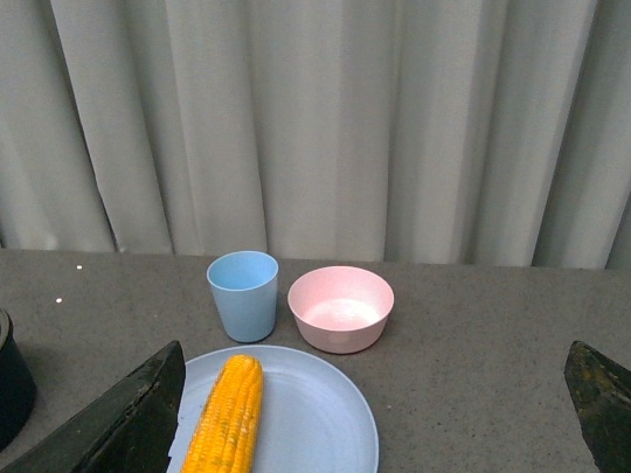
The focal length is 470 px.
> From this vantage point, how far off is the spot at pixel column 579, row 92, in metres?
Roughly 0.580 m from the viewpoint.
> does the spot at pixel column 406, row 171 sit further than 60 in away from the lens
no
